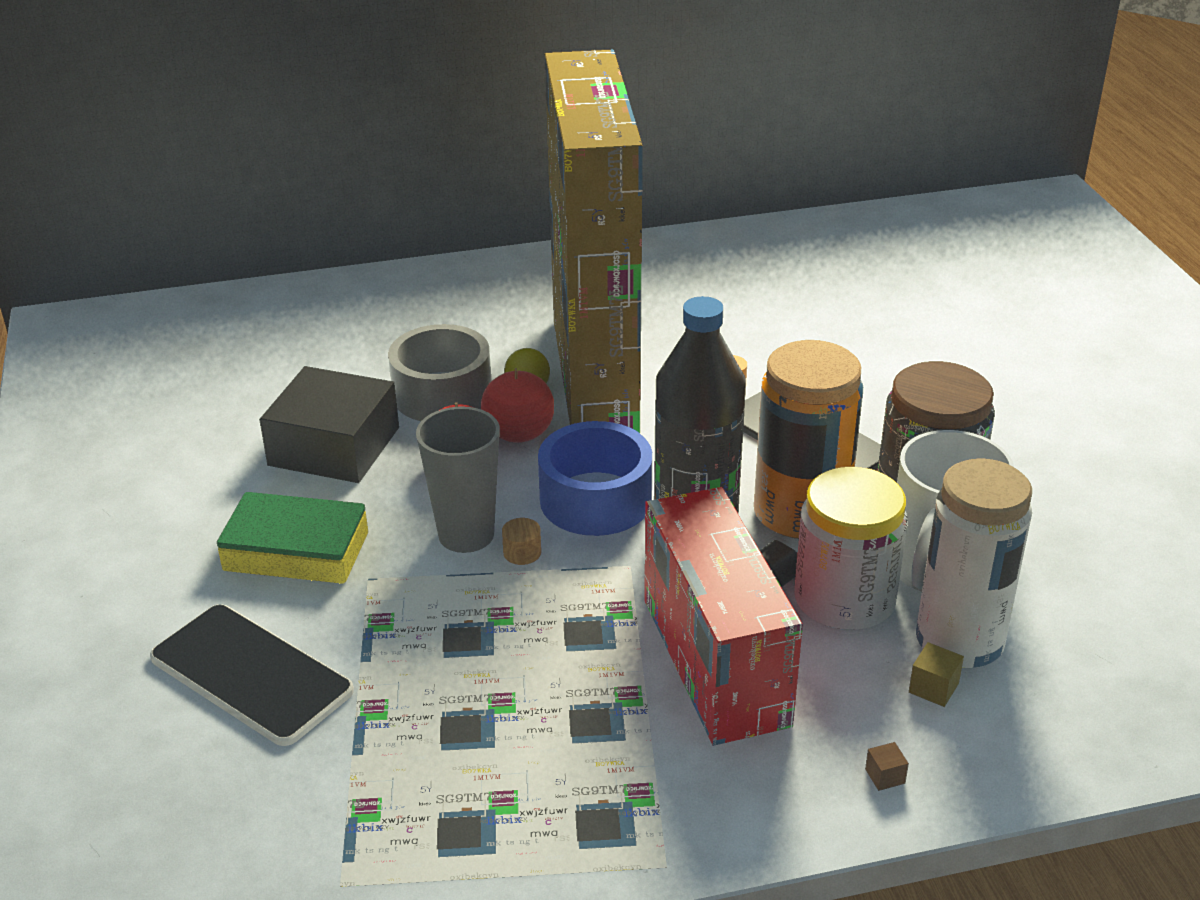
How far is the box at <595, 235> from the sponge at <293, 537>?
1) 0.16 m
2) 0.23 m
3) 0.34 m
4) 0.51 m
3)

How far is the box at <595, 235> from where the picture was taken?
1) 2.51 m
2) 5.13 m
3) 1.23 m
3)

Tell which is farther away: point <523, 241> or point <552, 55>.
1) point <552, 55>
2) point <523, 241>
2)

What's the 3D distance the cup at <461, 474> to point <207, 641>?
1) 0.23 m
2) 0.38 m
1)

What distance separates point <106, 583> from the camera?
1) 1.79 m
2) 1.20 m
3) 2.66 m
2)

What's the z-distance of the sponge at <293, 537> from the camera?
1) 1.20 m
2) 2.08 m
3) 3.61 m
1)

